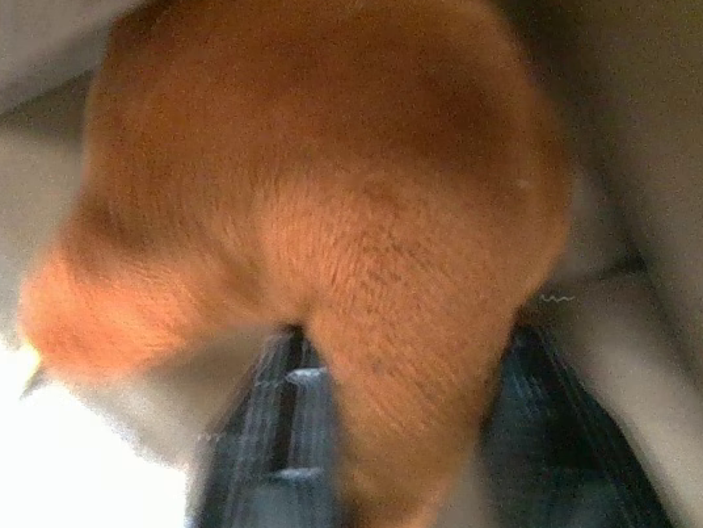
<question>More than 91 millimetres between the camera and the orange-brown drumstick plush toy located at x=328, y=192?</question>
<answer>No</answer>
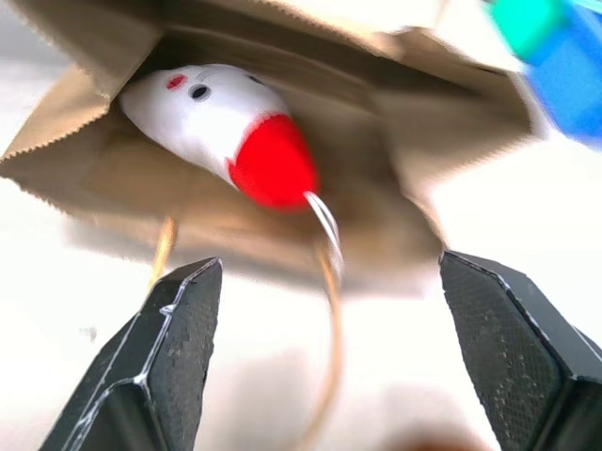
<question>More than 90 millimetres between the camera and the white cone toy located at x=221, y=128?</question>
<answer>Yes</answer>
